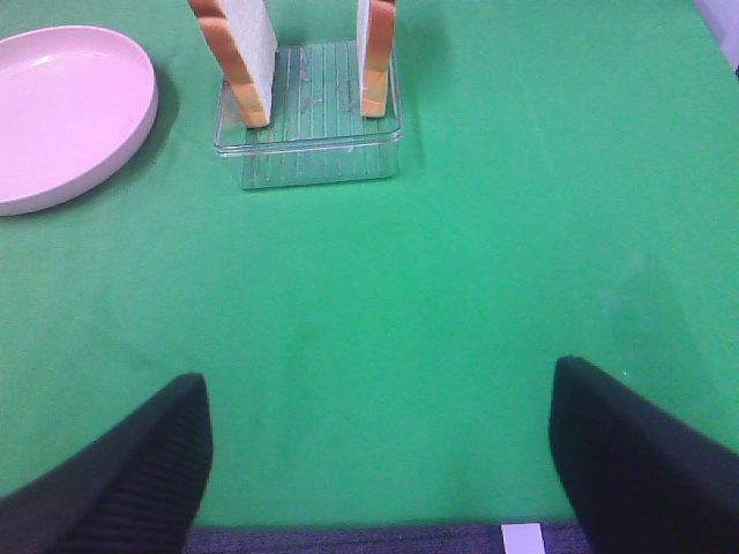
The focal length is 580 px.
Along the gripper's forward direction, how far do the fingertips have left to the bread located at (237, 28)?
Estimated 308 millimeters.
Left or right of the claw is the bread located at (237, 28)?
Confirmed: left.
